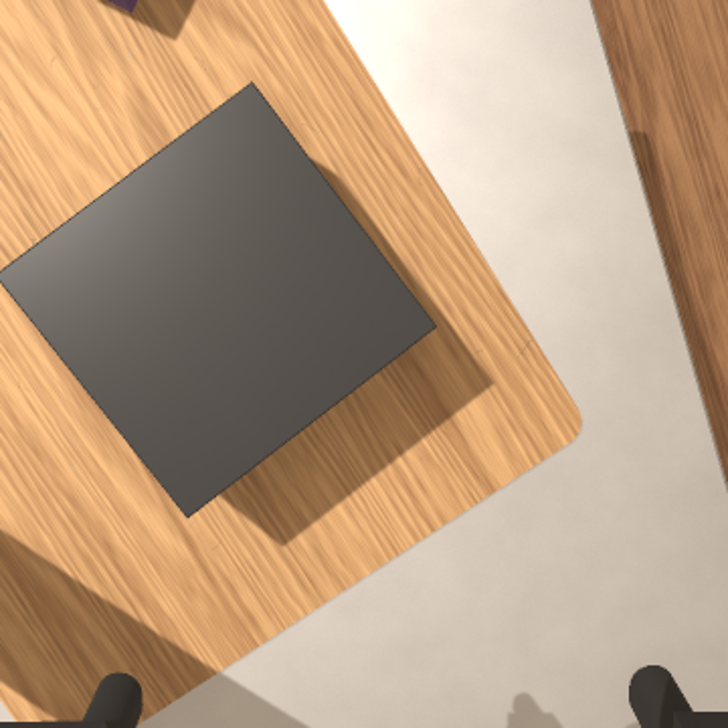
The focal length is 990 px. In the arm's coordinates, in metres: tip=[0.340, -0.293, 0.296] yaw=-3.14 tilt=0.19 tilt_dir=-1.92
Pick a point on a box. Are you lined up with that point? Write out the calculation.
Box: pixel (217, 300)
Where the gripper would land: (327, 466)
Error right in the image ≈ -0.045 m
Error up in the image ≈ 0.075 m
Image right, in the arm's axes = (cos(yaw), sin(yaw)) = (cos(-3.14), sin(-3.14)) = (-1.000, -0.002)
Image up, in the arm's axes = (-sin(yaw), cos(yaw)) = (0.002, -1.000)
Move = error right · image right + error up · image up = -0.045 · (-1.000, -0.002) + 0.075 · (0.002, -1.000) = (0.045, -0.075) m
Goal = tip + move = (0.340, -0.293) + (0.045, -0.075) = (0.385, -0.368) m
Length of the move = √(0.045² + (-0.075)²) = 0.087 m
Lined up (within 0.02 m)? 0.087 ≥ 0.02, so no
